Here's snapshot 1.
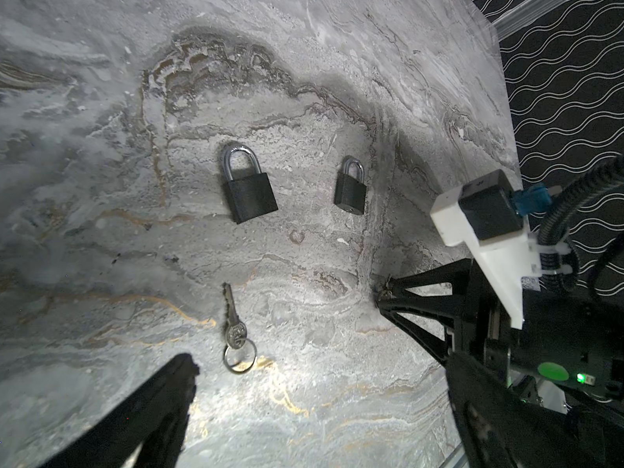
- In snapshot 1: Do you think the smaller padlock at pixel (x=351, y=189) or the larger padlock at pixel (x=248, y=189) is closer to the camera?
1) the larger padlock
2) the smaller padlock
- 1
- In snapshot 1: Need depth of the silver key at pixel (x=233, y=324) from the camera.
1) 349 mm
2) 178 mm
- 2
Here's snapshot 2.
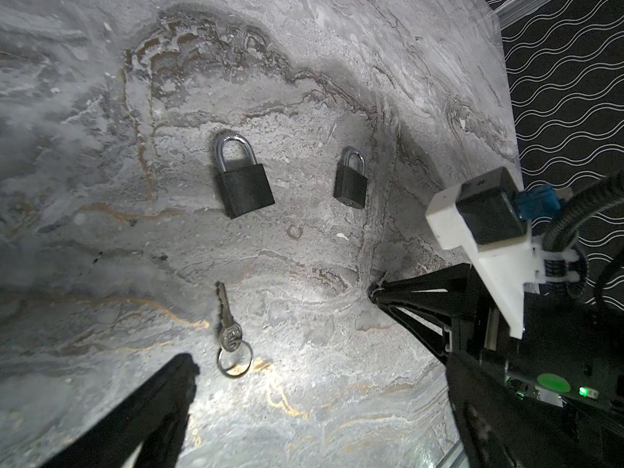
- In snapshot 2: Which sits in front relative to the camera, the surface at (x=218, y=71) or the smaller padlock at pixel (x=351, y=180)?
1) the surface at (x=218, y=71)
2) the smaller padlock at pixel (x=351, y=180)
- 1
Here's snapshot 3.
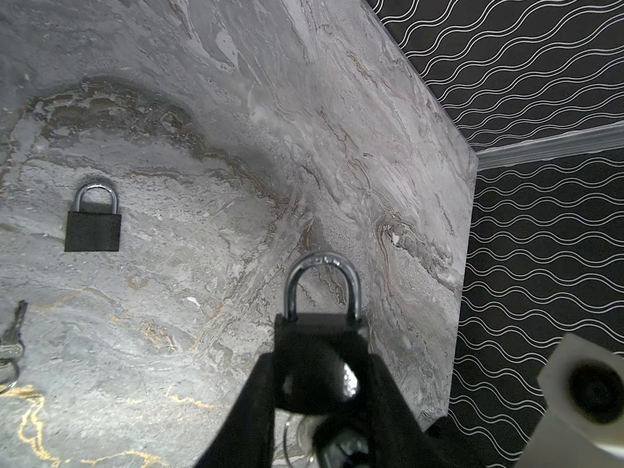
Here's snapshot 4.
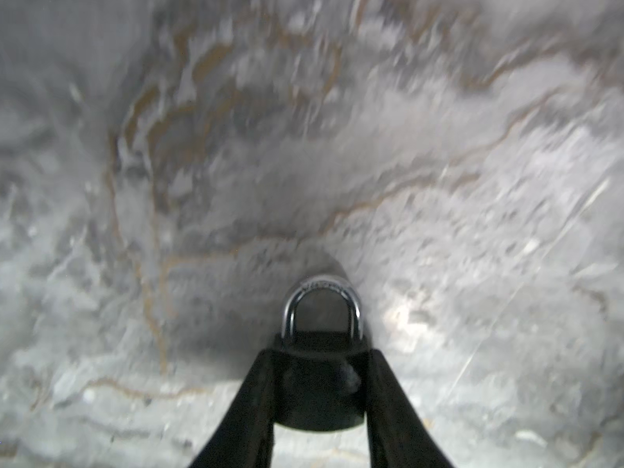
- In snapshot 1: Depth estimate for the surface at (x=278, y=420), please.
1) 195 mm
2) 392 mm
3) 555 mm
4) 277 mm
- 1
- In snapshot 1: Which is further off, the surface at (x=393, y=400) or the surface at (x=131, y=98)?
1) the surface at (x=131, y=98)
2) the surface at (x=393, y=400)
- 2
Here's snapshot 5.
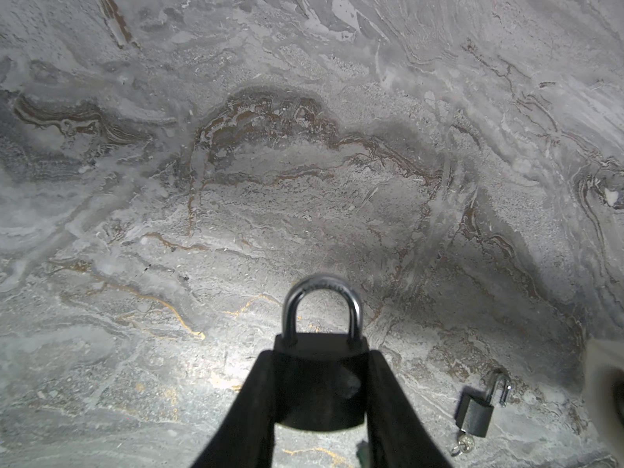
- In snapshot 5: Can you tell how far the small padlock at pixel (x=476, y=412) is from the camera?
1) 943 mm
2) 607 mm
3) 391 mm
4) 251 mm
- 4
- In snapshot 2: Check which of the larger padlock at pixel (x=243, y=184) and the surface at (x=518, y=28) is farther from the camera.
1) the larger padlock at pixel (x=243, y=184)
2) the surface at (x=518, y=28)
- 2
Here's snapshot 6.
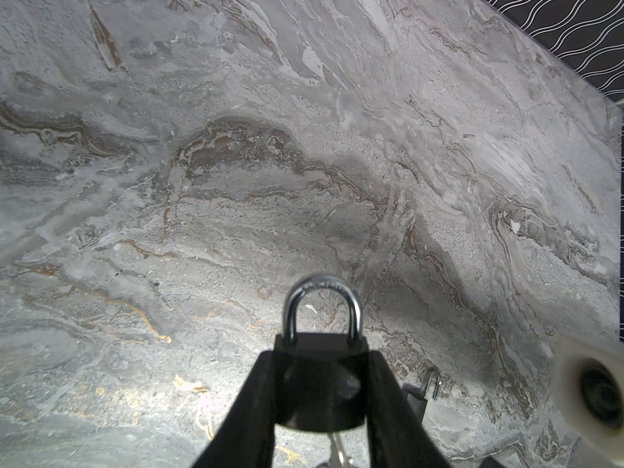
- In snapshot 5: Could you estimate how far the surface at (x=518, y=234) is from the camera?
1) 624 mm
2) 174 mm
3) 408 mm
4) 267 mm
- 4
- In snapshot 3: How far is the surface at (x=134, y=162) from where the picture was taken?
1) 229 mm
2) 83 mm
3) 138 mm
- 1
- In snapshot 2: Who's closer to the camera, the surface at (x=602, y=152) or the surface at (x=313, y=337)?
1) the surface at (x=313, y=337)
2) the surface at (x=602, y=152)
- 1
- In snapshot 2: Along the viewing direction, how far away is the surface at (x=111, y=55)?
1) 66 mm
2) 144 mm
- 2
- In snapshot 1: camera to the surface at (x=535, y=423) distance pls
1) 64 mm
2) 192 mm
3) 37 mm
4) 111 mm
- 1
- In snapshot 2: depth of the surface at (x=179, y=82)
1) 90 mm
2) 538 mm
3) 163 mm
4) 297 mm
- 3
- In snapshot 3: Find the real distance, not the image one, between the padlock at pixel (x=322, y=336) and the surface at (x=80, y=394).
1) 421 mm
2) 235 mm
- 2
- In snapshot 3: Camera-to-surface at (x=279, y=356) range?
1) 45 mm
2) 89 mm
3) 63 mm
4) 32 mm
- 2
